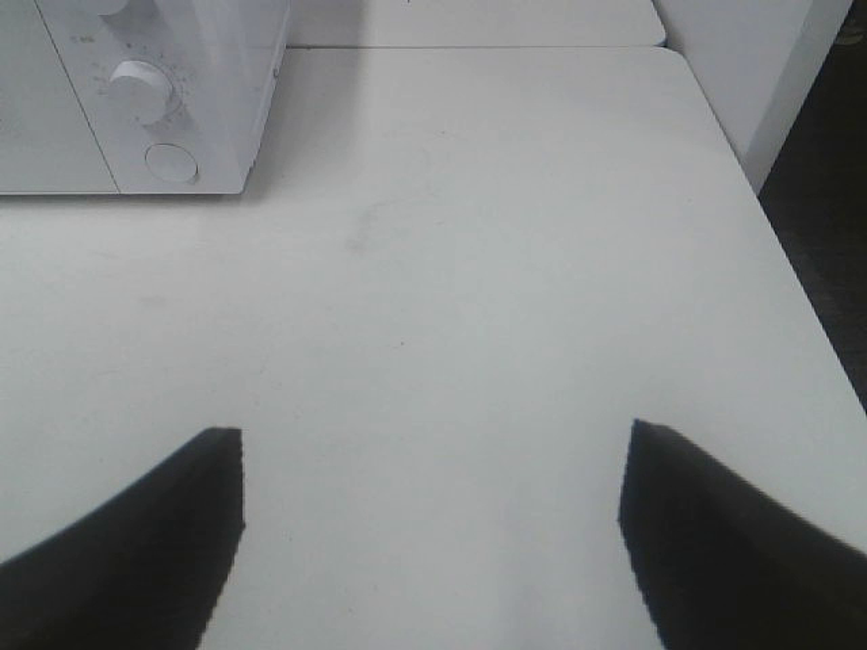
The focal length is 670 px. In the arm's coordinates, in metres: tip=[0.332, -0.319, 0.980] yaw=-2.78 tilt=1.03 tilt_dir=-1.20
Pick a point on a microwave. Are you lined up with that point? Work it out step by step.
Microwave: at (151, 81)
Where the gripper would land if it went straight down: below the picture
Error right in the picture ~ -0.172 m
Error up in the picture ~ 0.323 m
Picture right, in the arm's axes = (cos(yaw), sin(yaw)) = (cos(-2.78), sin(-2.78)) = (-0.935, -0.354)
Picture up, in the arm's axes = (-sin(yaw), cos(yaw)) = (0.354, -0.935)
Move = error right * picture right + error up * picture up = -0.172 * (-0.935, -0.354) + 0.323 * (0.354, -0.935) = (0.275, -0.241) m
New position = tip + move = (0.332, -0.319) + (0.275, -0.241) = (0.607, -0.560) m
Length of the move = sqrt(0.275**2 + (-0.241)**2) = 0.366 m
Lined up (within 0.02 m)? 0.366 >= 0.02, so no
